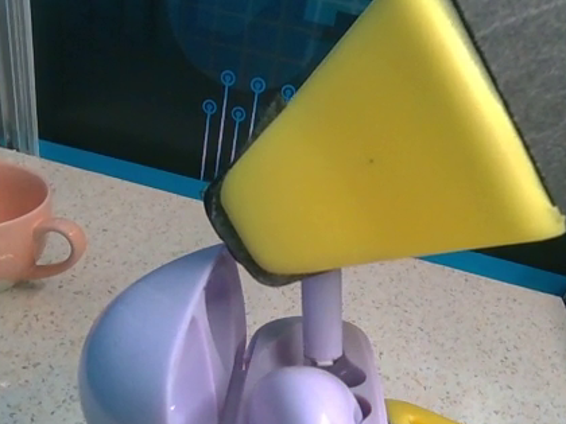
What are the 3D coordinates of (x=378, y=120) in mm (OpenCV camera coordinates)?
(11, -10, 61)

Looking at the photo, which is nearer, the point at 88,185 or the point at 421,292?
the point at 421,292

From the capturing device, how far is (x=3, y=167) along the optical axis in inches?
17.54

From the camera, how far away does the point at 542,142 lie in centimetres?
5.7

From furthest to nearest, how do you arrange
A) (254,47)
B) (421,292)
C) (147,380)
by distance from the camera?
1. (254,47)
2. (421,292)
3. (147,380)

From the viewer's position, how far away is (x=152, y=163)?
694 millimetres

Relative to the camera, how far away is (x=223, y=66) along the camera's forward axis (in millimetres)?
619

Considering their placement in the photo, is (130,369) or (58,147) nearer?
(130,369)

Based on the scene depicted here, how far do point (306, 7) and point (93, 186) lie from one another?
308 mm

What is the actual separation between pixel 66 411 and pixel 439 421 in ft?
1.04

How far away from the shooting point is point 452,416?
1.225 ft

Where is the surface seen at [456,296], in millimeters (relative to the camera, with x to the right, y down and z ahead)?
(176, 86, 521)

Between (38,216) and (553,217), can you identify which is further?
(38,216)

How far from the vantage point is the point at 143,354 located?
0.06 meters

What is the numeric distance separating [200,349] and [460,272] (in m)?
0.55

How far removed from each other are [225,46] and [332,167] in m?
0.58

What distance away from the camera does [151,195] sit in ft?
2.00

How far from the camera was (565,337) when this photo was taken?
19.23 inches

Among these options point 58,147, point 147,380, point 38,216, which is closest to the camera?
point 147,380

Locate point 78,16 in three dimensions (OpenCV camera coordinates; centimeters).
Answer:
(-23.9, -22.9, 63.6)

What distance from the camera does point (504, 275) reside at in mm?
608

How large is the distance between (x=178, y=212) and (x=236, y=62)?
18.4 cm

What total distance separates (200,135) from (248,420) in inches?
24.36
